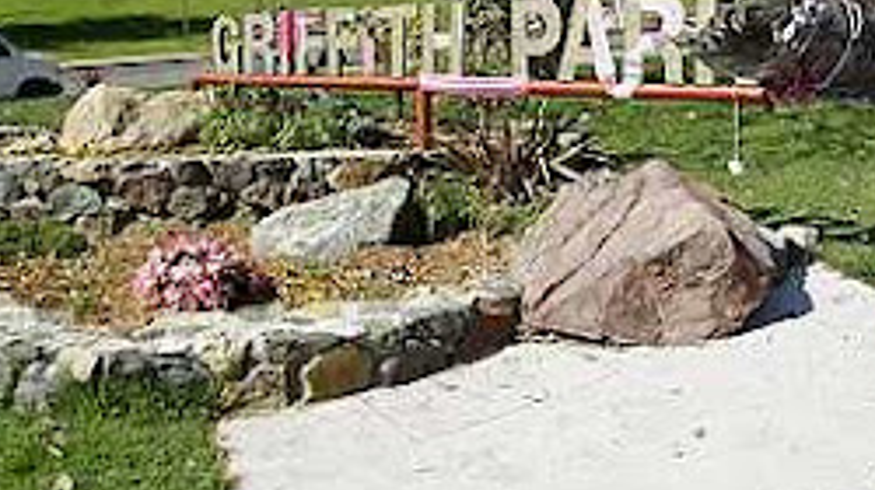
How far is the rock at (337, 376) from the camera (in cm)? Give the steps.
Opposite edges: (299, 380), (374, 358)
Physical span: about 30.6 cm
Apparent span = sqrt((374 - 299)^2 + (380 - 358)^2) = 78 px
Focal length: about 1350 px
Depth = focal length * physical span / apparent span = 1350 * 30.6 / 78 = 529.6 cm
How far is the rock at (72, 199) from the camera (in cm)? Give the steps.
Opposite edges: (46, 201), (104, 201)
Physical span: about 34.9 cm
Apparent span = 104 - 46 = 58 px
Depth = focal length * physical span / apparent span = 1350 * 34.9 / 58 = 812.3 cm
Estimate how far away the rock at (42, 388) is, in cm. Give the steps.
Opposite edges: (14, 388), (65, 388)
Physical span: about 19.0 cm
Apparent span = 65 - 14 = 51 px
Depth = focal length * physical span / apparent span = 1350 * 19.0 / 51 = 502.9 cm
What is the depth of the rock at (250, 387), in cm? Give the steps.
Opposite edges: (220, 392), (287, 384)
Physical span: about 25.8 cm
Apparent span = sqrt((287 - 220)^2 + (392 - 384)^2) = 67 px
Depth = focal length * physical span / apparent span = 1350 * 25.8 / 67 = 519.9 cm
